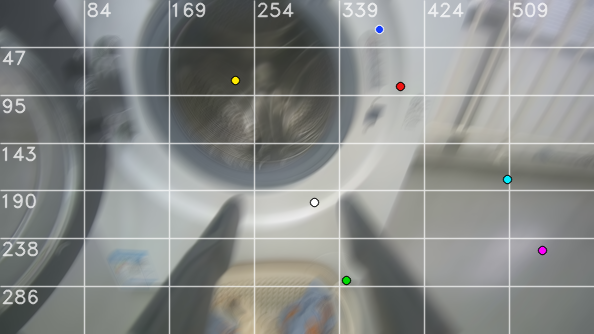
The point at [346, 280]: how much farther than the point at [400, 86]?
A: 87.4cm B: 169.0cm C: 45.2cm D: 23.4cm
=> D: 23.4cm
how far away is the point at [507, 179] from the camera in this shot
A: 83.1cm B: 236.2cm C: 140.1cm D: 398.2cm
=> C: 140.1cm
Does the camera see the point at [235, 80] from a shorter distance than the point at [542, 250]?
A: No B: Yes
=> B: Yes
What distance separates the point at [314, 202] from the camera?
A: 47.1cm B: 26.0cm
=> A: 47.1cm
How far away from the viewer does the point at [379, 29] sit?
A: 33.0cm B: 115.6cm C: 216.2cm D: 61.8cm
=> A: 33.0cm
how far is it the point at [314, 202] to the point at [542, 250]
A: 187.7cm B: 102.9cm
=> B: 102.9cm
